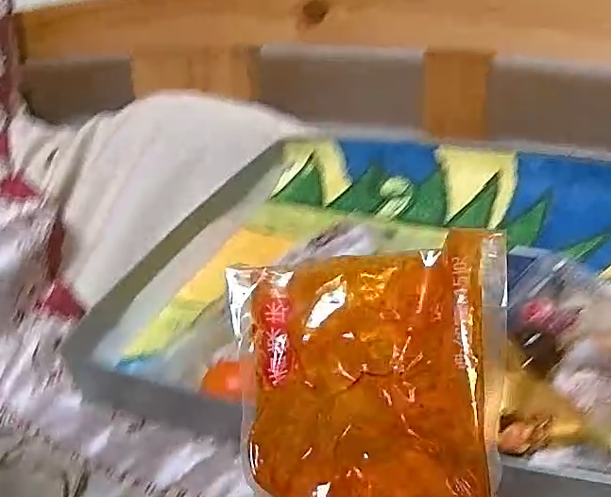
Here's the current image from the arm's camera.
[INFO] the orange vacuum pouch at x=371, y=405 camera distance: 142 mm
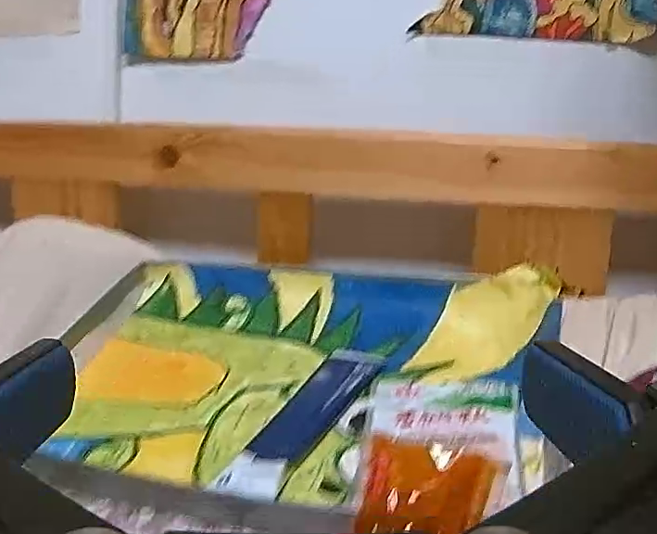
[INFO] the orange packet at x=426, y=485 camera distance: 310 mm
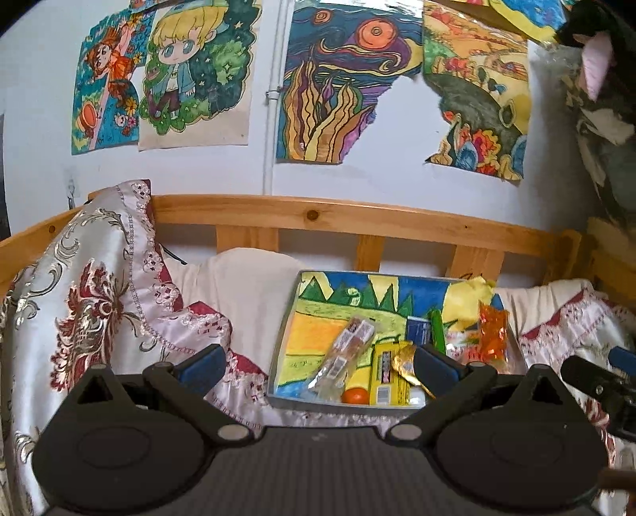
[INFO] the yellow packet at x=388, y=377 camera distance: 357 mm
